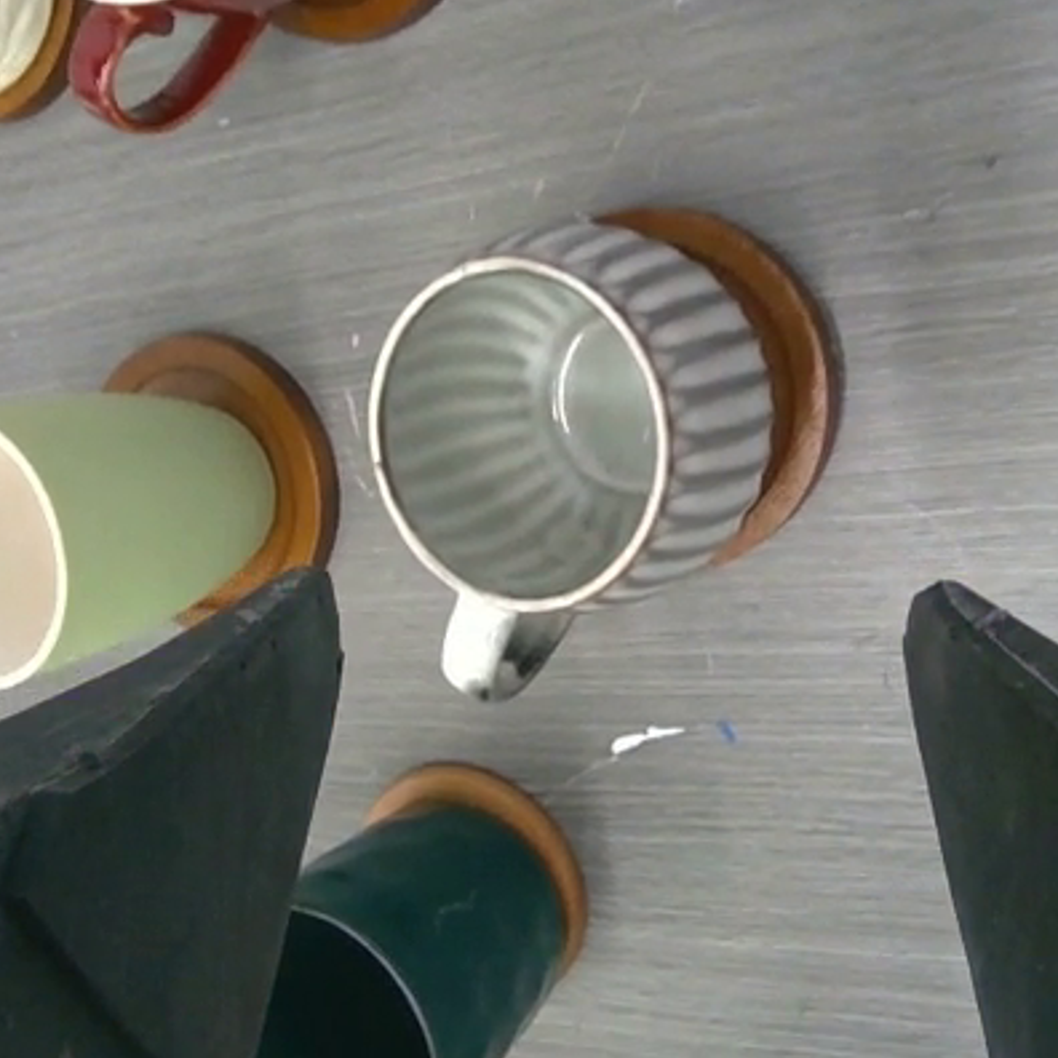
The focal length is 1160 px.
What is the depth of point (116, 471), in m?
0.338
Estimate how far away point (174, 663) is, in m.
0.108
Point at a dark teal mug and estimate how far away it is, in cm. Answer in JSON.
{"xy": [442, 909], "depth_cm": 34.5}
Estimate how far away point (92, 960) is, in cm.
8.2
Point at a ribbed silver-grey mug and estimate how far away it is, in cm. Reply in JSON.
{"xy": [575, 402], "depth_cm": 35.8}
